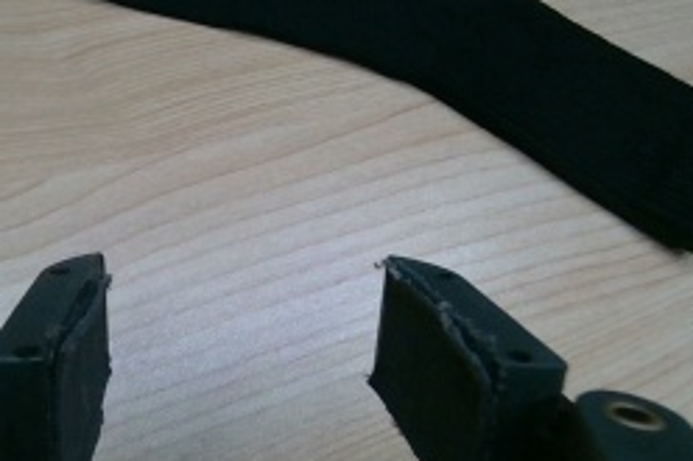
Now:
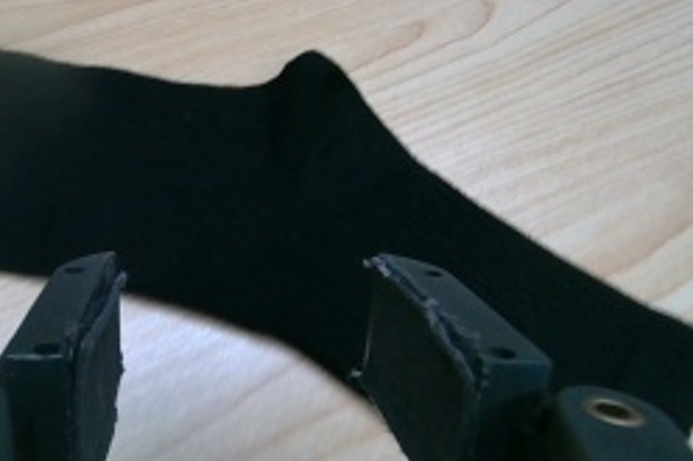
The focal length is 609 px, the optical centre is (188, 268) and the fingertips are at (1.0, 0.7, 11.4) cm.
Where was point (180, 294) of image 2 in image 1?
[337, 51]
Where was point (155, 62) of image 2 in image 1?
out of view
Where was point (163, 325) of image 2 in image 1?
[327, 68]
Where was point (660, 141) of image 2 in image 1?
out of view
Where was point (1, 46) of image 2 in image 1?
out of view
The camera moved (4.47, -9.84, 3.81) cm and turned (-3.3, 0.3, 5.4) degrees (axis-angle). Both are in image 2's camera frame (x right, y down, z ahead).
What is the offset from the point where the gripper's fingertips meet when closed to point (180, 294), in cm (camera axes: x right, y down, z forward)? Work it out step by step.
Same point in image 1: (337, 51)
Lens distortion: small
Without the rotation = (337, 51) rotated by (3.3, -0.3, -5.4) degrees = (314, -2)
Disparity in y = -2 - 294 = -296 px
Pixels from centre = -2 - 268 = -270 px
Depth = (focal length · move down - pixels from centre · move ahead) / disparity = (609 · (-9.84) - (-270) · 3.81) / (-296) = (-5992.56 - (-1028.7)) / (-296) = -4963.86 / (-296) = 16.8 cm
Right of the camera = (x - centre x) · depth / focal length = (180 - 188) · 16.8 / 609 = -0.2 cm
Down from the camera = (y - centre y) · depth / focal length = (294 - 268) · 16.8 / 609 = 0.7 cm
From the fingertips = (right, down, depth) - fingertips = (-0.2, 0.7, 16.8) - (1.0, 0.7, 11.4) = (-1.2, 0.0, 5.4) cm
Is that point where the fingertips would close? no
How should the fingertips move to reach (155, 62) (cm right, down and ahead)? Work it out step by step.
Same point in image 1: out of view, so can't triangulate
Estimated depth ≈ 21.2 cm
Right of the camera = (x - centre x) · depth / focal length = (155 - 188) · 21.2 / 609 = -1.1 cm
Down from the camera = (y - centre y) · depth / focal length = (62 - 268) · 21.2 / 609 = -7.2 cm
From the fingertips = (right, down, depth) - fingertips = (-1.1, -7.2, 21.2) - (1.0, 0.7, 11.4) = (-2.1, -7.9, 9.8) cm
Is that point where the fingertips would close? no
